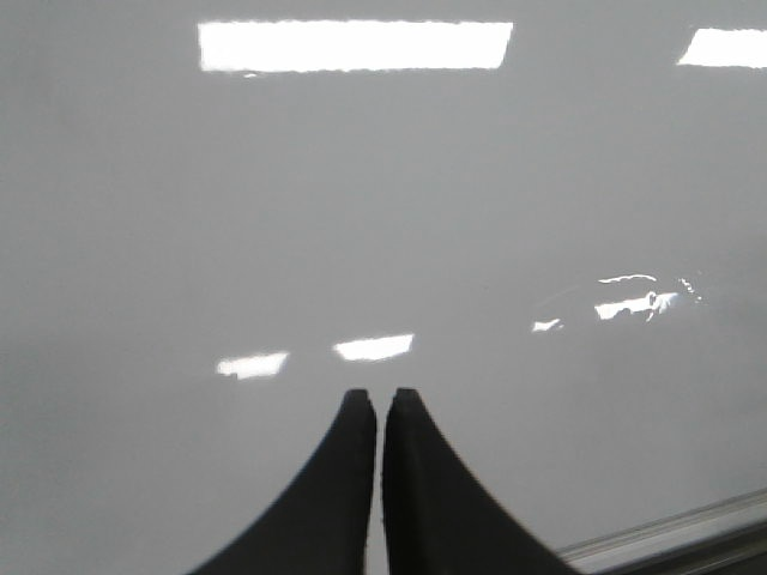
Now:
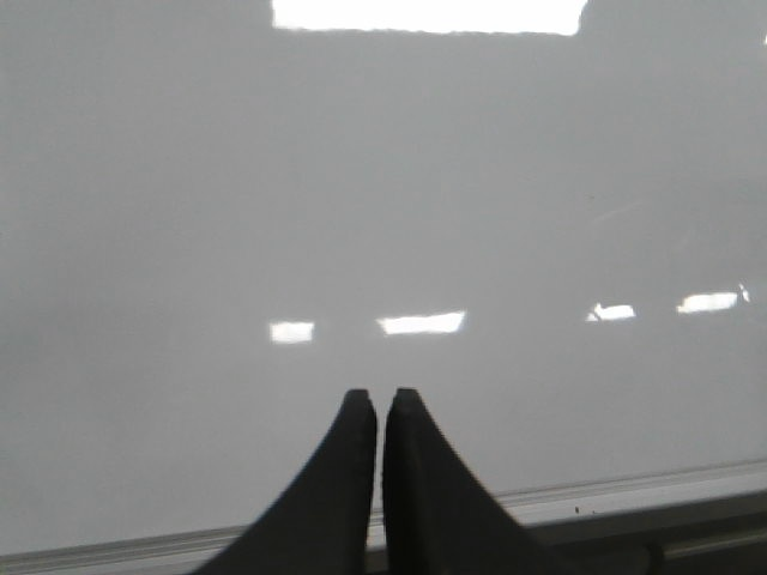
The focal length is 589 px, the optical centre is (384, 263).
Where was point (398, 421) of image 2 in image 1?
on the gripper
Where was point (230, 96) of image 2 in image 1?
[118, 223]
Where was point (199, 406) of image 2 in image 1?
[100, 546]
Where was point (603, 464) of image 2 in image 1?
hidden
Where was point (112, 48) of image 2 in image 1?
out of view
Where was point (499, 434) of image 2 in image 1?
hidden
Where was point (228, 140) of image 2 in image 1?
[118, 268]
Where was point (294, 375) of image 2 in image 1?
[198, 500]
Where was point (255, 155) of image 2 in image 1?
[148, 279]
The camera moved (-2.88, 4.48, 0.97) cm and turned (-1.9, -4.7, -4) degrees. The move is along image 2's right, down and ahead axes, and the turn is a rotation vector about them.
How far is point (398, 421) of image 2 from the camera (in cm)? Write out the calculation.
Same point in image 1: it moves with the camera, so can't triangulate
Depth ≈ 9.8 cm
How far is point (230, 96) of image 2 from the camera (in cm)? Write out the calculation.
Same point in image 1: (118, 223)
Lens distortion: small
Without the rotation = (118, 223) rotated by (1.9, 4.7, 4) degrees = (177, 189)
Parallax in y = 189 - 96 = 93 px
Pixels from centre = 189 - 263 = -74 px
Depth = (focal length · move down - pixels from centre · move ahead) / parallax = (589 · 4.48 - (-74) · 0.97) / 93 = (2638.72 - (-71.78)) / 93 = 2710.5 / 93 = 29.1 cm
